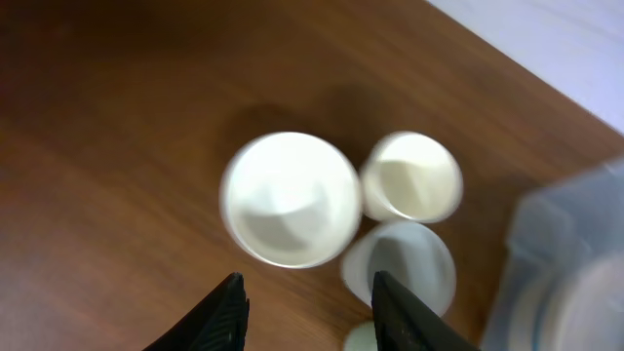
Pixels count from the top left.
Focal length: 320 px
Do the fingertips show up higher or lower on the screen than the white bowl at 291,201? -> lower
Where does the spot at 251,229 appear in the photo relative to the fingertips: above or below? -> above
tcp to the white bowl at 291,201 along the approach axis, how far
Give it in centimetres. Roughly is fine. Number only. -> 21
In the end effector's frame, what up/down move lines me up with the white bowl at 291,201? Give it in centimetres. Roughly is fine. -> down 9
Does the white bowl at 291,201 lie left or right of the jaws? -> left
